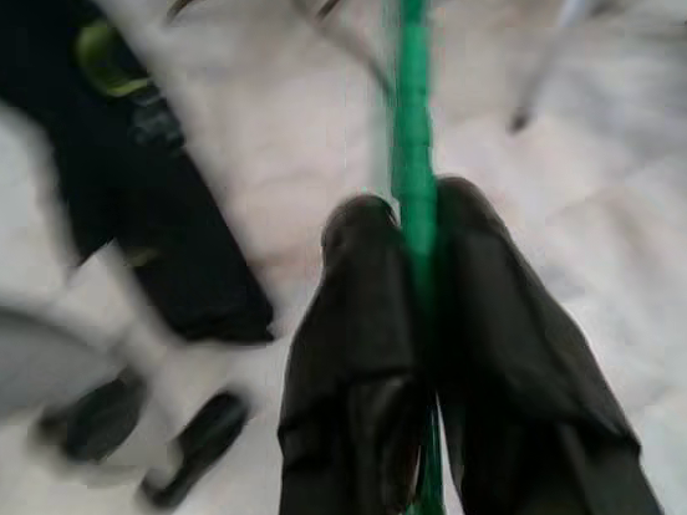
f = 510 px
* **range to the spot at (533, 163):** 92 centimeters.
* **farther from viewpoint the spot at (605, 254) vs the spot at (477, 111):** The spot at (477, 111).
* **the spot at (253, 352) z-depth:** 81 centimeters.
* **the spot at (49, 409) z distance from camera:** 35 centimeters.
* **range to the spot at (626, 194):** 88 centimeters.
* **the spot at (678, 315) depth from viewpoint:** 80 centimeters.
